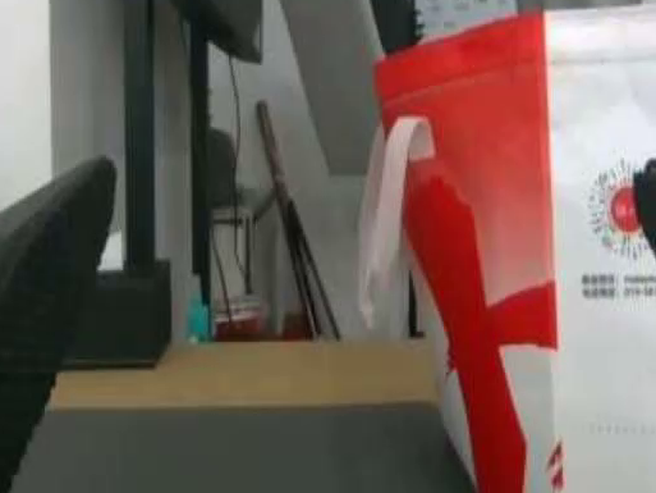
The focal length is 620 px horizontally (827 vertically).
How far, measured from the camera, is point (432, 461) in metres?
0.585

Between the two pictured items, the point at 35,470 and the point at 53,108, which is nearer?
the point at 35,470

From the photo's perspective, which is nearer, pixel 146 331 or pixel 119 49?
pixel 146 331

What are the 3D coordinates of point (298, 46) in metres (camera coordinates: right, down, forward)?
(-0.092, -0.509, 2.062)

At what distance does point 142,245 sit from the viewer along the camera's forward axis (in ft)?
3.399

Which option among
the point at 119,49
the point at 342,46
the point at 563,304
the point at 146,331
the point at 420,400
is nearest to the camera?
the point at 563,304

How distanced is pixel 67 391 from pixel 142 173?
360 mm

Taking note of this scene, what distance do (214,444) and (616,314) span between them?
1.288ft

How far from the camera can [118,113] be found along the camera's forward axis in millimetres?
1132

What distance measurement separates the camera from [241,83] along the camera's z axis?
3.033 m

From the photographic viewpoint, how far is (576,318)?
37.3 centimetres

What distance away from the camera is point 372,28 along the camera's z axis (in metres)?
1.727

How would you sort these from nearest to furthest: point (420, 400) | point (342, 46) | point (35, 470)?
point (35, 470) → point (420, 400) → point (342, 46)

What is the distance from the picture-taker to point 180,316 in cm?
143.6

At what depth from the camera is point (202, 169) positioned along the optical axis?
1.541m

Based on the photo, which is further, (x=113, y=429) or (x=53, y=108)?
(x=53, y=108)

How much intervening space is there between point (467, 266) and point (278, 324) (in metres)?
2.734

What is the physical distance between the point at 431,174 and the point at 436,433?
0.285 meters

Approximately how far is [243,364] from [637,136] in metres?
0.590

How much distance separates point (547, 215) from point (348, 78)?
60.69 inches

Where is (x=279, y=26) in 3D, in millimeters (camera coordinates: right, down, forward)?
(-230, -817, 2994)

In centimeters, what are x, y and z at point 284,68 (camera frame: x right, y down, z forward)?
(-20.5, -66.2, 301.7)

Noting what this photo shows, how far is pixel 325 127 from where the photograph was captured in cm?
209.1
